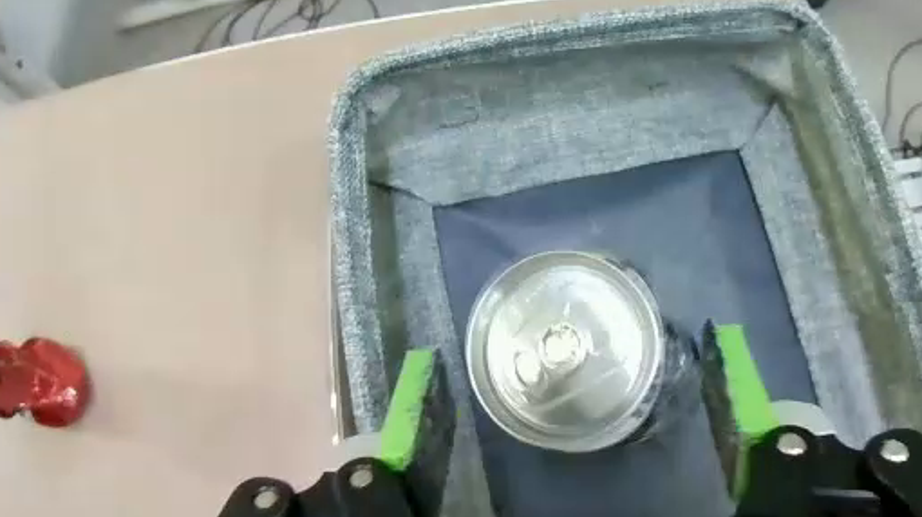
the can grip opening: 5.3 centimetres
